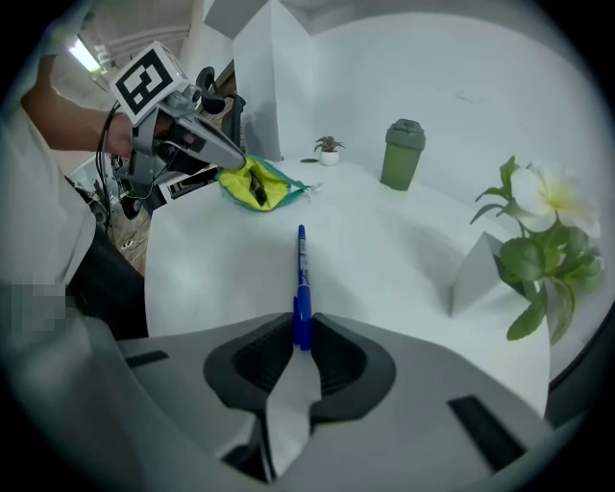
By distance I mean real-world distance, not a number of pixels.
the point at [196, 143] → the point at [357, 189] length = 29.0 cm
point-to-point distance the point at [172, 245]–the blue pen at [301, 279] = 21.4 cm
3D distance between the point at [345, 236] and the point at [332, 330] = 12.3 cm
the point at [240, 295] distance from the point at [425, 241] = 24.0 cm
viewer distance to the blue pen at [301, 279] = 12.7 cm
